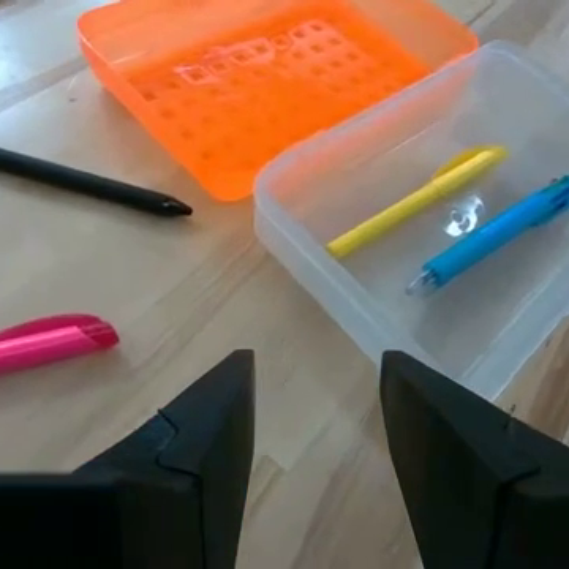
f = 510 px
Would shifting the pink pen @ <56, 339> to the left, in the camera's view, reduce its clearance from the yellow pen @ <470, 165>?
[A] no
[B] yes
A
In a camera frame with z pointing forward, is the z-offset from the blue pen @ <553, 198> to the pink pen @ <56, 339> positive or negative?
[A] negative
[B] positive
A
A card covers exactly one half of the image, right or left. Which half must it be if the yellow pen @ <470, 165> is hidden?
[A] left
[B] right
B
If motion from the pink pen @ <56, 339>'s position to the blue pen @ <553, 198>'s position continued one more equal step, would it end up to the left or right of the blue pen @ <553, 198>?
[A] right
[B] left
A
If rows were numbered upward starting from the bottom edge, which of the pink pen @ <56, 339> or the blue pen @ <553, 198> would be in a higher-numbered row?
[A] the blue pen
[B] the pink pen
A
